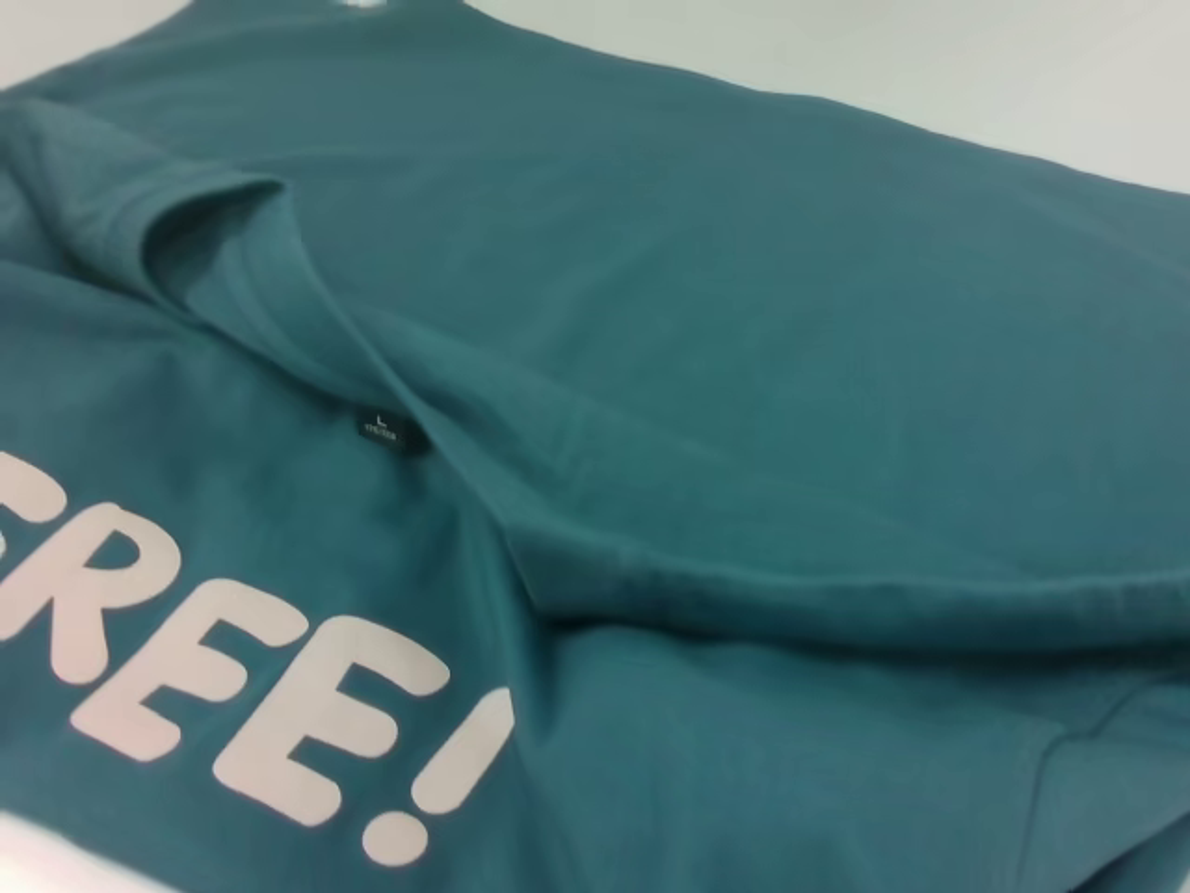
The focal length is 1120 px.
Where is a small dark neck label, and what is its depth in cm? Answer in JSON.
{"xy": [382, 426], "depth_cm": 34.4}
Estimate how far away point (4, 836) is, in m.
0.251
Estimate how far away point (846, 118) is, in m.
0.510
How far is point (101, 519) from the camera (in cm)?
31.1
